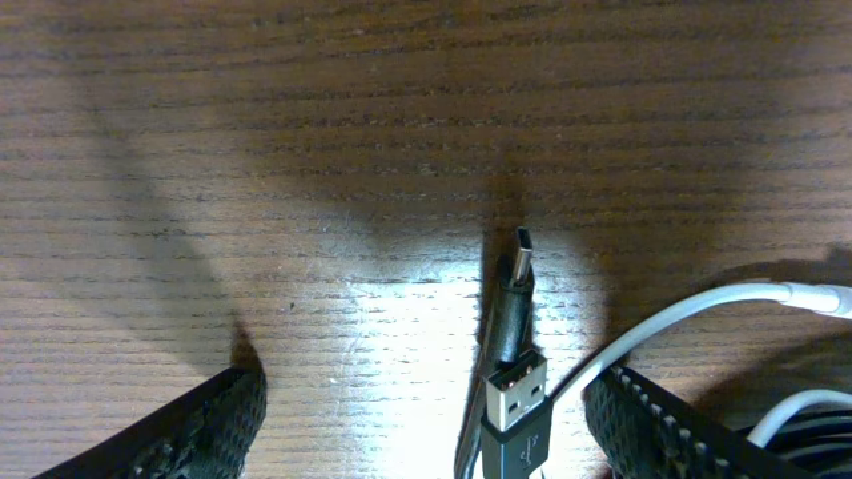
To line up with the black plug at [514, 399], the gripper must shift right.
